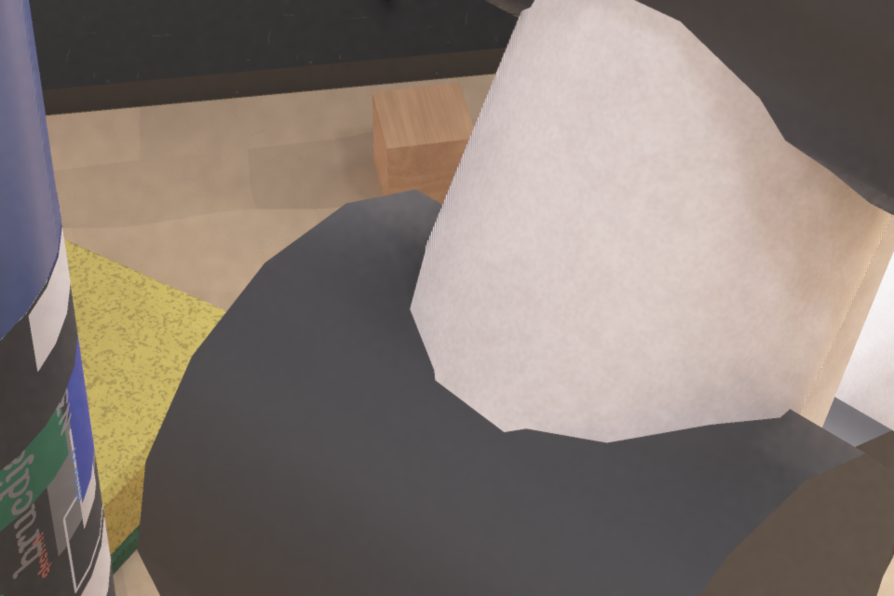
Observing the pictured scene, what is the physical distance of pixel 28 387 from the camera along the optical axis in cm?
40.1

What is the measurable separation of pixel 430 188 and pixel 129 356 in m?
0.110

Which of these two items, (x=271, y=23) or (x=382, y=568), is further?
(x=271, y=23)

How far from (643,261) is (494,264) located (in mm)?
21

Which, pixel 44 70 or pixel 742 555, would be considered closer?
pixel 742 555

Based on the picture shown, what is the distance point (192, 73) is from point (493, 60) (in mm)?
86

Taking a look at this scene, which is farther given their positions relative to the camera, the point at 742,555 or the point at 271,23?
the point at 271,23

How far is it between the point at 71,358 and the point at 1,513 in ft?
0.098

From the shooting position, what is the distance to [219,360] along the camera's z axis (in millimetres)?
326

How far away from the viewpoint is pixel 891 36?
0.272 meters

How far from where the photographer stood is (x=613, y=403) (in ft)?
1.001

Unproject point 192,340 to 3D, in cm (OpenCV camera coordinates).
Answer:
(-6.1, 1.0, 57.1)

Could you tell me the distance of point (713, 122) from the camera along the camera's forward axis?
0.967ft

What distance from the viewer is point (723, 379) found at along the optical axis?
1.006 ft

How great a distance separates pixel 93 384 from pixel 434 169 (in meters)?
0.122

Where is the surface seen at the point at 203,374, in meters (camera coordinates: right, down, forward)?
(-0.033, 0.011, 0.327)

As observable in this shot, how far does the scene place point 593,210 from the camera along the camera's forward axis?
301 millimetres

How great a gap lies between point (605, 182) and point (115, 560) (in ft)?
0.913

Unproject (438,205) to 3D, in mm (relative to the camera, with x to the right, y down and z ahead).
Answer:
(-1, -14, 349)

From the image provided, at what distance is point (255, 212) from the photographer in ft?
2.113

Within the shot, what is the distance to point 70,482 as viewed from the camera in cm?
42.9
